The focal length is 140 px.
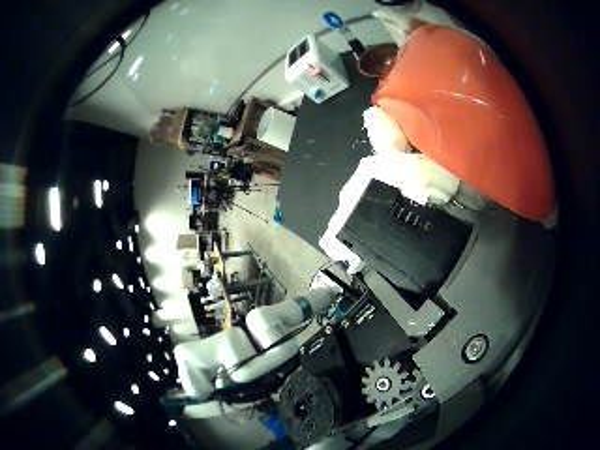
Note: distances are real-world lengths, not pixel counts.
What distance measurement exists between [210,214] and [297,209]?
5573 millimetres

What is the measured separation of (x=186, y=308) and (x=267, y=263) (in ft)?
20.452

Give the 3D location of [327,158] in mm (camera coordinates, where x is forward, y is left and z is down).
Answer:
(460, -100, -218)

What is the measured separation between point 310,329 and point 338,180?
1758 mm

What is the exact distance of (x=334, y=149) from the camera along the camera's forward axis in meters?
0.437

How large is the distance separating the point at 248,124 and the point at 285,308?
1.300 meters

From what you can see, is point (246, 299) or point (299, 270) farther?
point (246, 299)

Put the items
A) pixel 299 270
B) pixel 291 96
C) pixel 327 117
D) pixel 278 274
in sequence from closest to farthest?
1. pixel 327 117
2. pixel 291 96
3. pixel 299 270
4. pixel 278 274

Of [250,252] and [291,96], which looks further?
[250,252]

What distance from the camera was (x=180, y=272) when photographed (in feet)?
15.415

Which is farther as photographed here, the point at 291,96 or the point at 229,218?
the point at 229,218

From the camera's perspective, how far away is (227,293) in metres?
1.482

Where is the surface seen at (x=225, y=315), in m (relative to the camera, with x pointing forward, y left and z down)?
(1.484, 0.921, 1.203)

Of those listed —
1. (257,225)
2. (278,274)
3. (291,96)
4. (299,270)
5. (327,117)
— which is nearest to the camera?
(327,117)

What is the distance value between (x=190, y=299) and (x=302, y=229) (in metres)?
2.083

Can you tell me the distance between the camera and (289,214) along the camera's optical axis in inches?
24.11

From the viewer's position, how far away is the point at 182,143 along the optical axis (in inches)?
55.72

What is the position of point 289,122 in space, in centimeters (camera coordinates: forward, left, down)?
(94.6, 6.4, -75.4)

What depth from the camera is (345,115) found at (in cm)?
39.4

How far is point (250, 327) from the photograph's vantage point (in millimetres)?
328

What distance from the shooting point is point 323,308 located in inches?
18.36

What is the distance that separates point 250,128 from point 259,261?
80.90 inches

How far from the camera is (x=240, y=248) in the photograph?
10.651 ft
